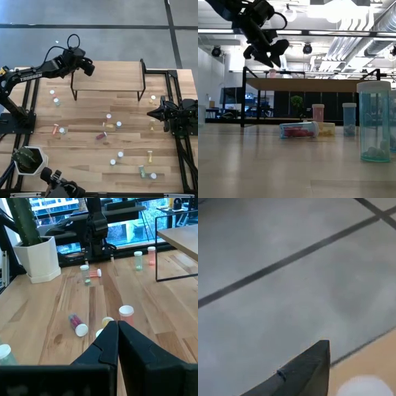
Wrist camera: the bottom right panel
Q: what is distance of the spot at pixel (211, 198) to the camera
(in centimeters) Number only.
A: 259.1
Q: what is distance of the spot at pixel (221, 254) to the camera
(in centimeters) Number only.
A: 200.8
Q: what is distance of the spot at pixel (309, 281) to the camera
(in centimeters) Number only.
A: 160.6
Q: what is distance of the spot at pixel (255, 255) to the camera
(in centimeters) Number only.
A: 190.6
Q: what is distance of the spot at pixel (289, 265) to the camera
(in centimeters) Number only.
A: 175.1
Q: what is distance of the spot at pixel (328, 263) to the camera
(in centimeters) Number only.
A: 166.8
